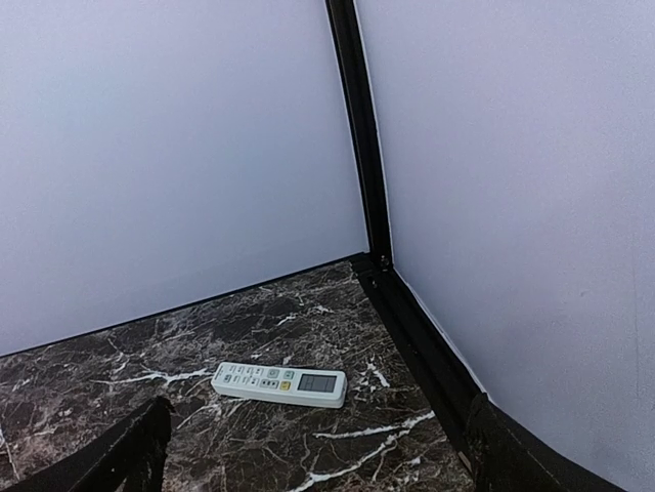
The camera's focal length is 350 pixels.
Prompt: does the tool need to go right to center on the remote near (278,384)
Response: no

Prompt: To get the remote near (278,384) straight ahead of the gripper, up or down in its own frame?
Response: down

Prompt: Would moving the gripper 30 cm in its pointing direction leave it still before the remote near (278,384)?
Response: no

